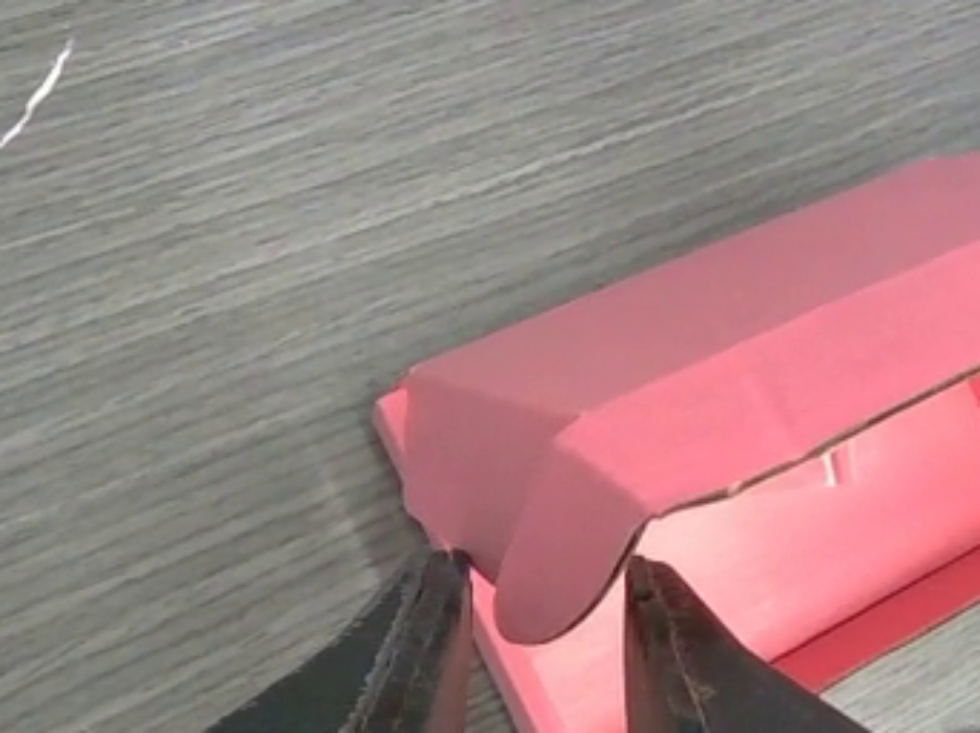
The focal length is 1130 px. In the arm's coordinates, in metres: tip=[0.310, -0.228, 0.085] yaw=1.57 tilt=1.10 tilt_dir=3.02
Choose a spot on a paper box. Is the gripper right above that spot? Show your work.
Paper box: pixel (818, 413)
Where the gripper would land: (544, 584)
Error right in the image ≈ 0.017 m
Error up in the image ≈ 0.014 m
Image right, in the arm's axes = (cos(yaw), sin(yaw)) = (cos(1.57), sin(1.57)) = (0.001, 1.000)
Image up, in the arm's axes = (-sin(yaw), cos(yaw)) = (-1.000, 0.001)
Move = error right · image right + error up · image up = 0.017 · (0.001, 1.000) + 0.014 · (-1.000, 0.001) = (-0.014, 0.017) m
Target = tip + move = (0.310, -0.228) + (-0.014, 0.017) = (0.296, -0.211) m
Distance to move = √((-0.014)² + 0.017²) = 0.022 m
Lined up (within 0.02 m)? 0.022 ≥ 0.02, so no
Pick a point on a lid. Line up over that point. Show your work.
Lid: pixel (686, 382)
Where the gripper would land: (544, 584)
Error right in the image ≈ 0.006 m
Error up in the image ≈ 0.018 m
Image right, in the arm's axes = (cos(yaw), sin(yaw)) = (cos(1.57), sin(1.57)) = (0.001, 1.000)
Image up, in the arm's axes = (-sin(yaw), cos(yaw)) = (-1.000, 0.001)
Move = error right · image right + error up · image up = 0.006 · (0.001, 1.000) + 0.018 · (-1.000, 0.001) = (-0.018, 0.006) m
Target = tip + move = (0.310, -0.228) + (-0.018, 0.006) = (0.292, -0.222) m
Distance to move = √((-0.018)² + 0.006²) = 0.019 m
Lined up before the move (within 0.02 m)? 0.019 < 0.02, so yes
